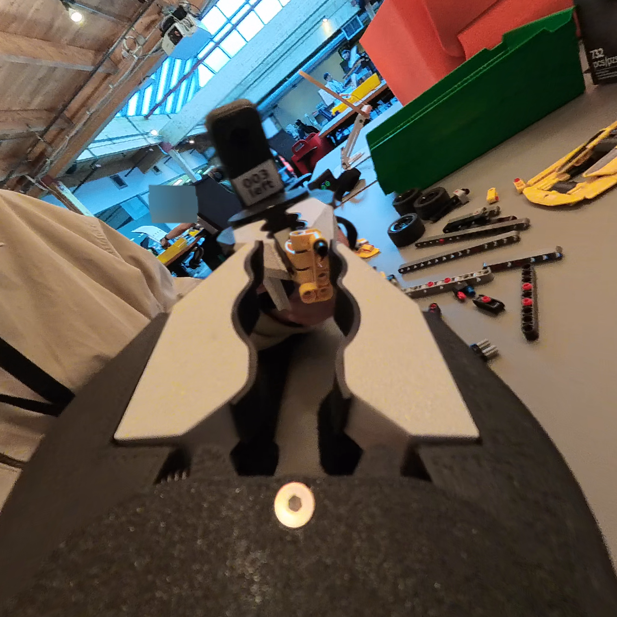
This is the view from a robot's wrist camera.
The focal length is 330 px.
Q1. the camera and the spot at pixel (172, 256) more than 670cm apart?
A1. No

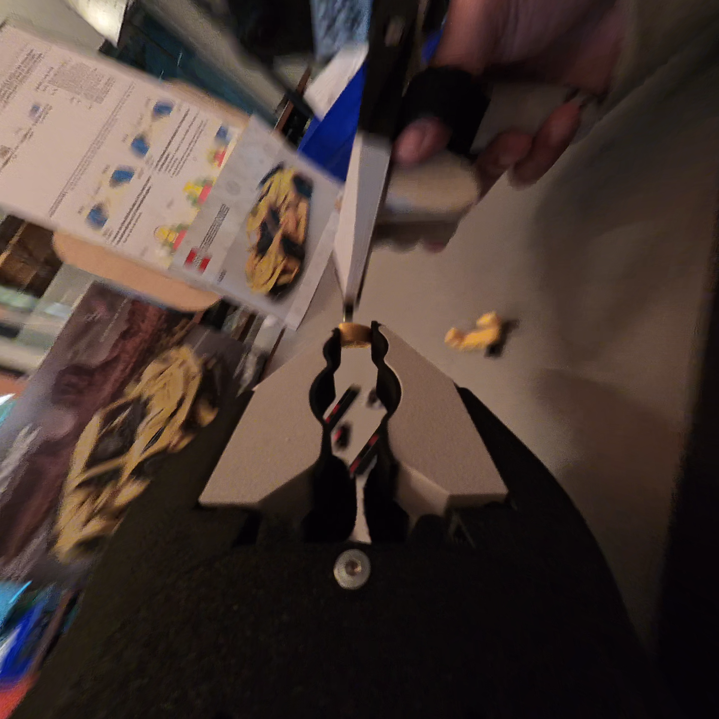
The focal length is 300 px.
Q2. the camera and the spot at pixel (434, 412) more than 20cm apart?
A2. No

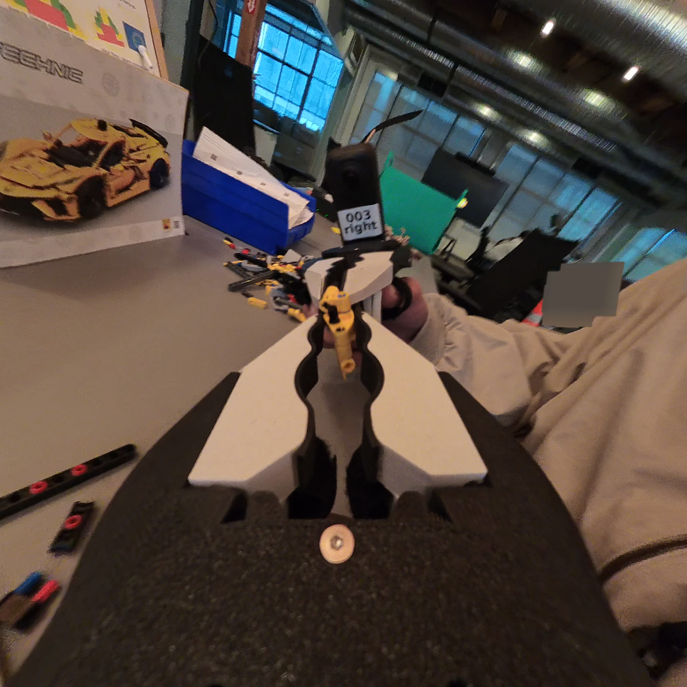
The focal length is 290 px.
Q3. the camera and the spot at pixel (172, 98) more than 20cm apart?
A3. Yes

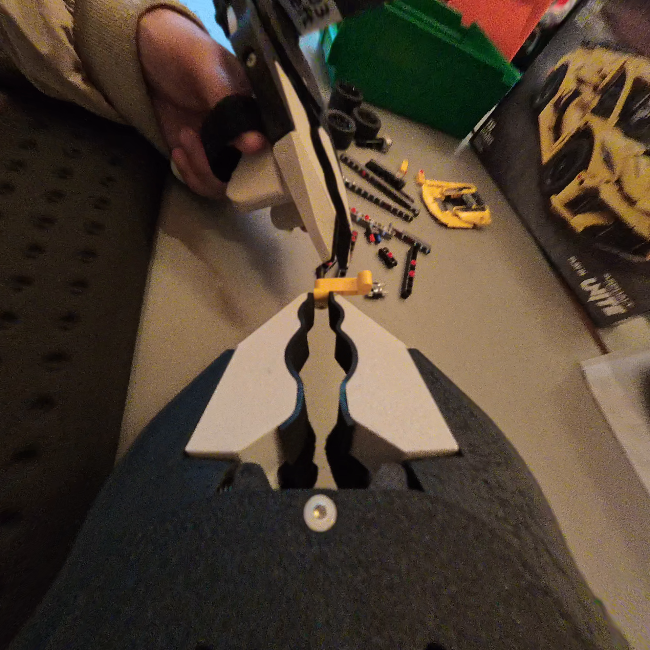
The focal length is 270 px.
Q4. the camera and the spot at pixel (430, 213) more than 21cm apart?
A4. Yes

